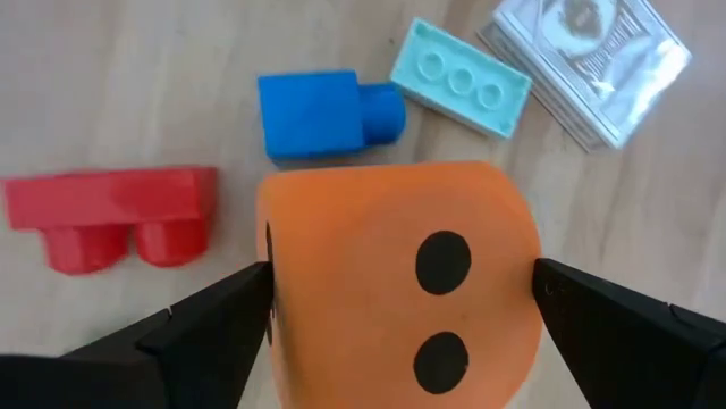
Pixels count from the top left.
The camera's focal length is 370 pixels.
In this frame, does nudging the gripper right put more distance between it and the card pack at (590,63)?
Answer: no
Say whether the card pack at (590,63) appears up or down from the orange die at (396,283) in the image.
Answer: up
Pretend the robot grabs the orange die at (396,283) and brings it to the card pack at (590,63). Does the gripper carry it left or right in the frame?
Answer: right
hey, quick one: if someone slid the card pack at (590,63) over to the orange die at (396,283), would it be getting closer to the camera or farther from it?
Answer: closer
